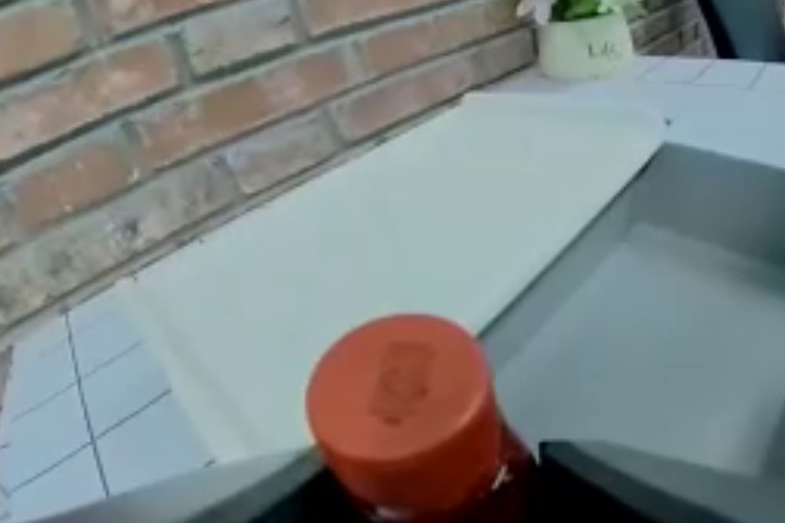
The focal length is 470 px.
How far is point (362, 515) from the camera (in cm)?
7.6
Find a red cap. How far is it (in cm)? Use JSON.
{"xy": [403, 396], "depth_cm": 6.7}
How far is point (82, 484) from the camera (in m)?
0.186
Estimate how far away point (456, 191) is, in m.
0.212
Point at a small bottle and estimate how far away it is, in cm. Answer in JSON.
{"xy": [425, 459], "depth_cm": 6.0}
